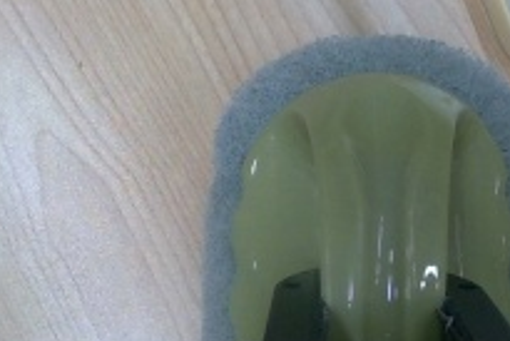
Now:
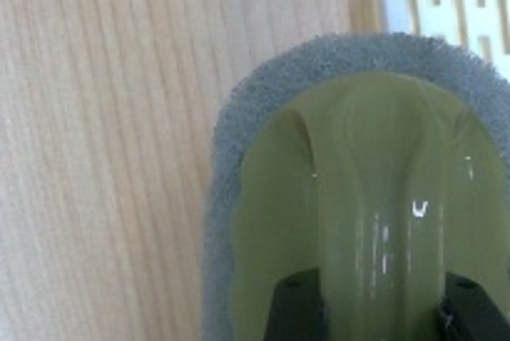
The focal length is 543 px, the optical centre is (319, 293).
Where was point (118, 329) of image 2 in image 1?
[207, 104]
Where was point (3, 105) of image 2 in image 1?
out of view
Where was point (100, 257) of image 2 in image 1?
[171, 38]
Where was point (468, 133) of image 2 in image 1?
moved
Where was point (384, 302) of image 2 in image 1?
moved
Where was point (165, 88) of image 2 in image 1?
out of view
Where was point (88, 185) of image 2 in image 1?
out of view
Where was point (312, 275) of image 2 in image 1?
moved
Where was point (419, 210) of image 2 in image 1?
moved
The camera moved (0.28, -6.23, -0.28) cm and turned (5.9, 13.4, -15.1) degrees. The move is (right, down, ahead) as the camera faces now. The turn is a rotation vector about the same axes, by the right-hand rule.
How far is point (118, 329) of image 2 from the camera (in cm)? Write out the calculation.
In image 1: (207, 104)
Lens distortion: small
With the camera's turn undone = (207, 104) rotated by (-5.9, -13.4, 15.1) degrees = (123, 114)
Disparity in y = 114 - 329 = -215 px
Pixels from centre = 114 - 293 = -179 px
Depth = (focal length * move down - pixels from centre * move ahead) / disparity = (543 * (-6.23) - (-179) * (-0.28)) / (-215) = (-3382.89 - 50.12) / (-215) = -3433.01 / (-215) = 16.0 cm
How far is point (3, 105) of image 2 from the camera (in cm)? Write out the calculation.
In image 1: out of view, so can't triangulate
Estimated depth ~ 14.8 cm
